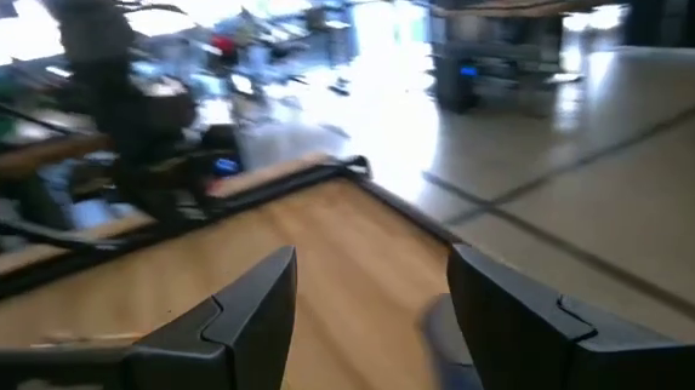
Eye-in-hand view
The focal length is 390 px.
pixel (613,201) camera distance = 212.3 cm
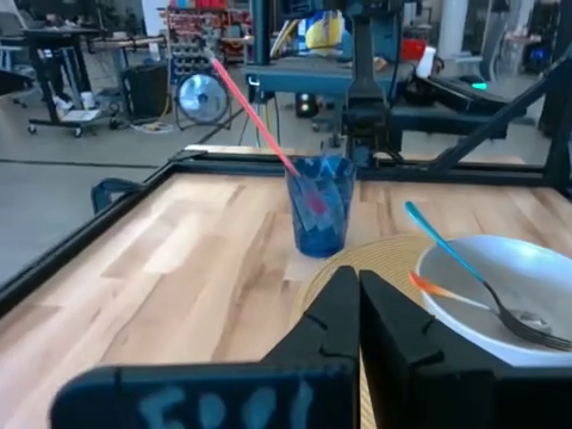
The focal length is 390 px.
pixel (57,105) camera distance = 439.7 cm
